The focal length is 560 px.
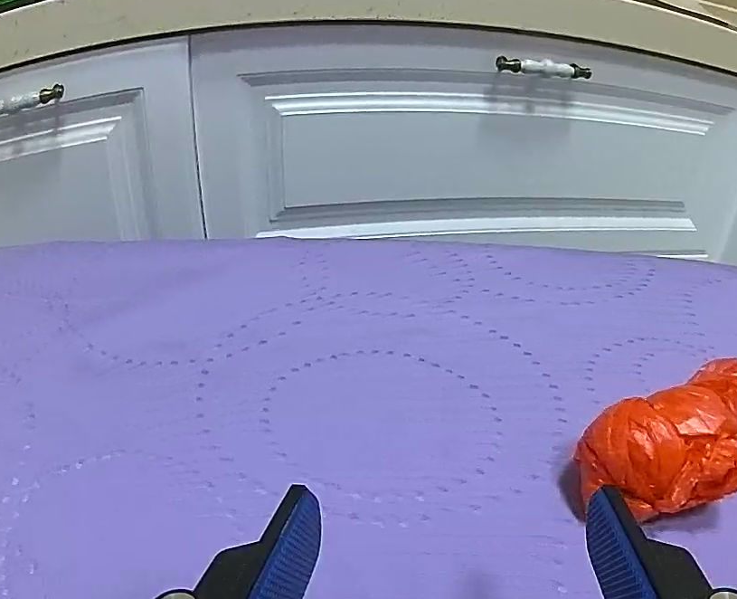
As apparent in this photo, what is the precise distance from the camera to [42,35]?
0.465 metres

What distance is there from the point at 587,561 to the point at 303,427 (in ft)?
0.408

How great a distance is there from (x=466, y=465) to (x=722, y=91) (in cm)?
72.6

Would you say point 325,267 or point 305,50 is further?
point 305,50

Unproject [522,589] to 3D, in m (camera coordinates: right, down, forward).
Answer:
(0.049, 0.096, 0.163)

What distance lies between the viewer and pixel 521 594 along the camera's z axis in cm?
16.2

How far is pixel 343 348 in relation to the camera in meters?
0.270

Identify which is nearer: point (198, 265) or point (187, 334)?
point (187, 334)

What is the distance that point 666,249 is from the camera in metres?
0.791

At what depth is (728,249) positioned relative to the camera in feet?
2.633

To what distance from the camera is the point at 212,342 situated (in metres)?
0.273

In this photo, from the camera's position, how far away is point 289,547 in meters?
0.099

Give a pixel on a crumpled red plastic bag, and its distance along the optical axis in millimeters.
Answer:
[670, 448], 166 millimeters

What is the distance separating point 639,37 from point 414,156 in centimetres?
31.9

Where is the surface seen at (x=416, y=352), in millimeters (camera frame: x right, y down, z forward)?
(23, 25, 269)

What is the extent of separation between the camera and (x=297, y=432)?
0.225 m

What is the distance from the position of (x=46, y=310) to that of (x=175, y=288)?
0.276 ft

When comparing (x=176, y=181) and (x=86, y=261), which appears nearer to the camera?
(x=86, y=261)
